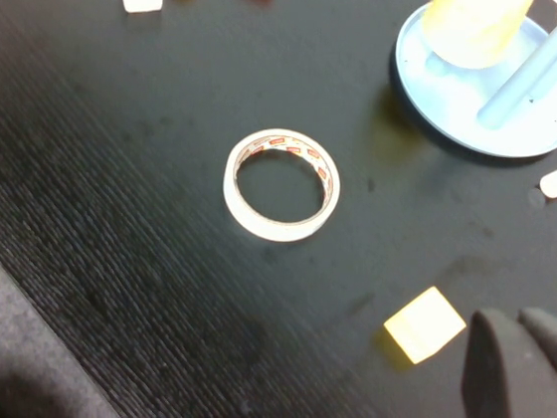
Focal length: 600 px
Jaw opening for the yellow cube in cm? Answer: 4.7 cm
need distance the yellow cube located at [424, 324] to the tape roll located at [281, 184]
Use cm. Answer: 15.7 cm
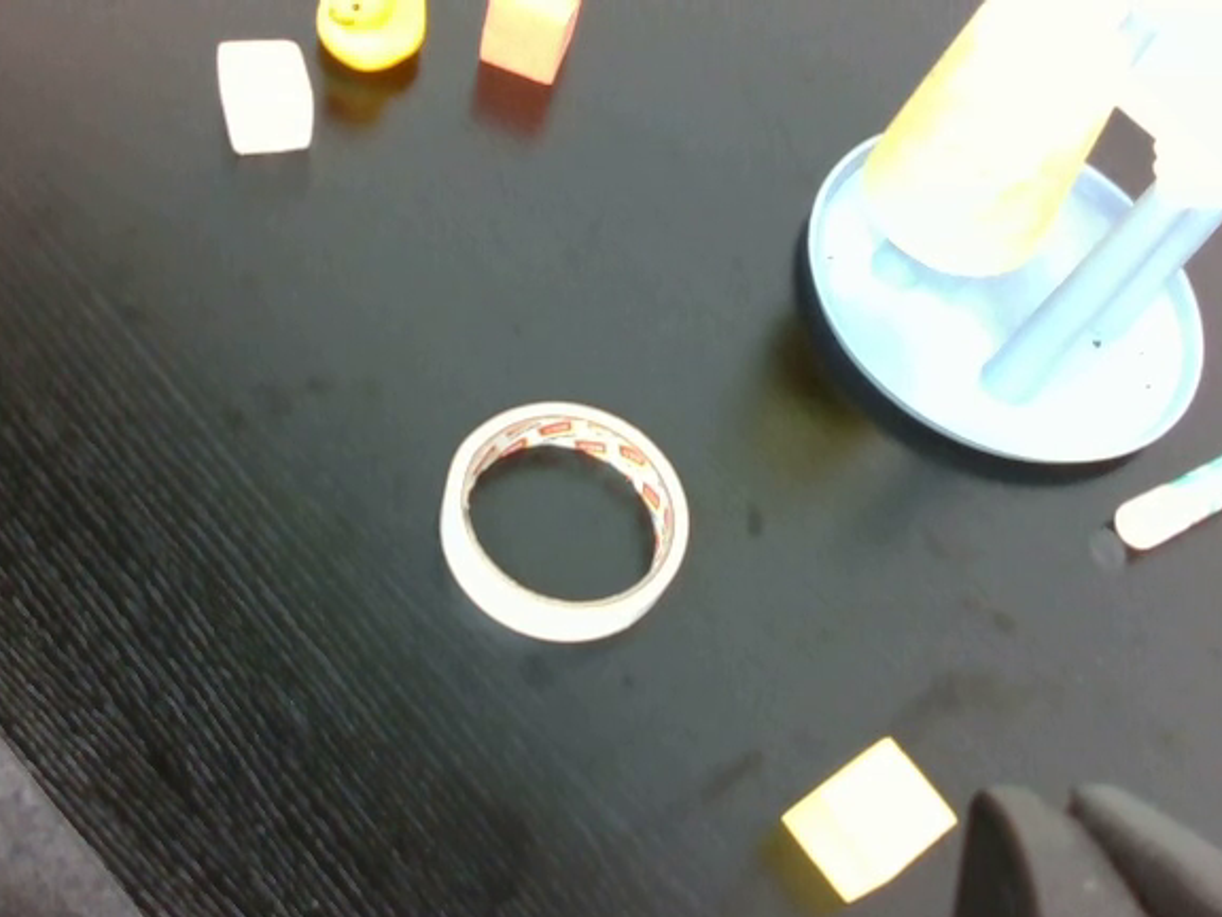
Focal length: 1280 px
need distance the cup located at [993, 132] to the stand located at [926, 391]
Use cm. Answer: 12.4 cm
